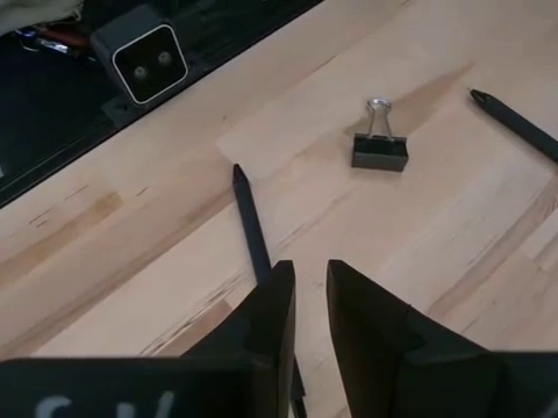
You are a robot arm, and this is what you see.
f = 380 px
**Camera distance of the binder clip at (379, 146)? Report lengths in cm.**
That's 23.2 centimeters.

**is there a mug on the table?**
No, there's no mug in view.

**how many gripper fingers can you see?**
Two gripper fingers are visible.

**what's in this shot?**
A dark gripper is over a light wooden surface with two black pens and a black binder clip on it, and there's a dark area with a small black box-like device at the top left.

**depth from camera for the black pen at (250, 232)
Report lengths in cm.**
Maybe 21.8 centimeters.

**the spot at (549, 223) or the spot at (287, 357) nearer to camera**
The spot at (287, 357) is in front.

